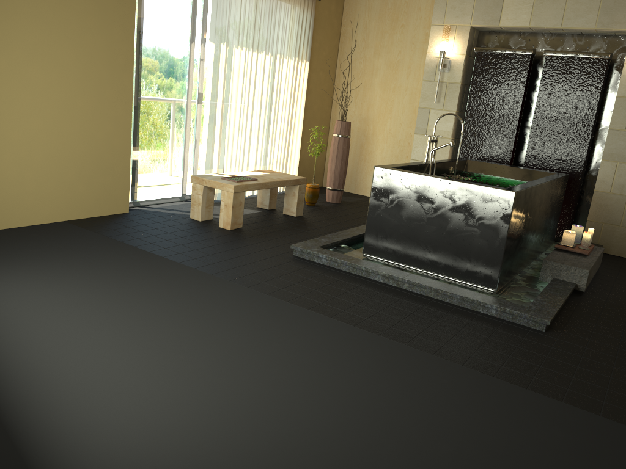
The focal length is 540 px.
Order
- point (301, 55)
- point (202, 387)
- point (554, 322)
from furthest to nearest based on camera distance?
point (301, 55) → point (554, 322) → point (202, 387)

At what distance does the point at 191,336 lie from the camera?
105 inches

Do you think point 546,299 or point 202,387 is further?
point 546,299

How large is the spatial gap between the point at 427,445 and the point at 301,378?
2.04 ft

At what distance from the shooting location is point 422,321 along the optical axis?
126 inches

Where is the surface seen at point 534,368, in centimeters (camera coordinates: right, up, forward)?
(112, -72, 275)

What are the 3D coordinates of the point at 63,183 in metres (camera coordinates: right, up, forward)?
(-2.01, 0.34, 4.35)

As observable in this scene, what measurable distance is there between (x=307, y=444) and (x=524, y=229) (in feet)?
9.22

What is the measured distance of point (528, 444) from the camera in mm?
2095

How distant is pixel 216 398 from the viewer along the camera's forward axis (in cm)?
217

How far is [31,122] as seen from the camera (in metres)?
4.03

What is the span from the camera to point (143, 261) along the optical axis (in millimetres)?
3689

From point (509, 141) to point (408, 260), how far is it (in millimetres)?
2566

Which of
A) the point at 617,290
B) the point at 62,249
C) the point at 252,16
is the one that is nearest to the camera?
the point at 62,249

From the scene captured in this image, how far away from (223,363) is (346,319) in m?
0.89

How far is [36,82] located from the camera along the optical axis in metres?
4.00

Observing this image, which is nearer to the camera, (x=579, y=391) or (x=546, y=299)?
(x=579, y=391)

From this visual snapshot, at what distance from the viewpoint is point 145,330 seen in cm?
268

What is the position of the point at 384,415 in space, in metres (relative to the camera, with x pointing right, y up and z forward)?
(0.29, -0.76, 2.18)

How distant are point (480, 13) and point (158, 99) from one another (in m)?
3.53

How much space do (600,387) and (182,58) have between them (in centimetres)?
449

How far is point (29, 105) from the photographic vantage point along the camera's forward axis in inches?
157

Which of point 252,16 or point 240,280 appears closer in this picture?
point 240,280
